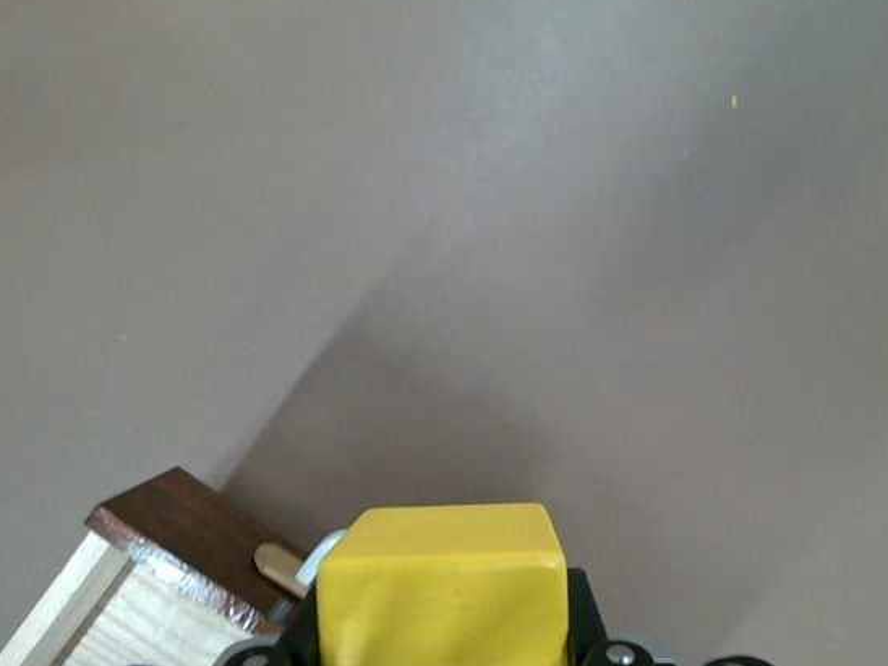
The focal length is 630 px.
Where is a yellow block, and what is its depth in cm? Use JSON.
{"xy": [444, 606], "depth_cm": 12.6}
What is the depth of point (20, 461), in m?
0.415
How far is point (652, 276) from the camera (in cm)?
42.1
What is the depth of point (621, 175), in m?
0.413
